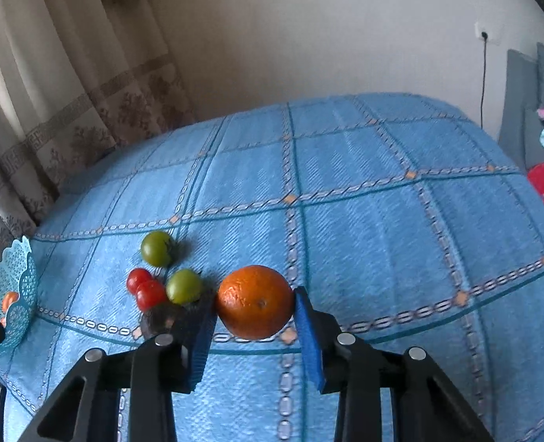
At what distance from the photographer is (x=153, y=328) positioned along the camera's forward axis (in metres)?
0.142

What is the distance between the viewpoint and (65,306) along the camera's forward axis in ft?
0.624

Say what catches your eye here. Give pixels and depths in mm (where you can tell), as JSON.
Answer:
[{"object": "cable", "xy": [484, 35]}, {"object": "blue checked cloth", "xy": [375, 228], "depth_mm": 186}, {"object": "dark fruit", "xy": [159, 320], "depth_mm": 146}, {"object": "orange", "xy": [255, 302], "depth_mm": 104}]

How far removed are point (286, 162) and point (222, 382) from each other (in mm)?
231

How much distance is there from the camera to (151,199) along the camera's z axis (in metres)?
0.286

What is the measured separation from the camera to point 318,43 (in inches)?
30.87

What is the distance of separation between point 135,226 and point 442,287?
31.2cm

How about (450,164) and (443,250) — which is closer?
(443,250)

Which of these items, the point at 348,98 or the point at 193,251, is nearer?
the point at 193,251

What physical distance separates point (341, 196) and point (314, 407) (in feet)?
0.577

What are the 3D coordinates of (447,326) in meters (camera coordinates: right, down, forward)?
(0.118, 0.067, 0.118)

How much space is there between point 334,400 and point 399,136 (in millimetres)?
284

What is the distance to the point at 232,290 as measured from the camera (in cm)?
10.7

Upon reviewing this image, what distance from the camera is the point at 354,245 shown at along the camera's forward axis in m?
0.182

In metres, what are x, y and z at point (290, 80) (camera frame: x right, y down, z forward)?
(0.088, -0.602, 0.916)

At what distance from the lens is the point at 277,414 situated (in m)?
0.111

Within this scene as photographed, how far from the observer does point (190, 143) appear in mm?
381

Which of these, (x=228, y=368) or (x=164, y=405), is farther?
(x=228, y=368)
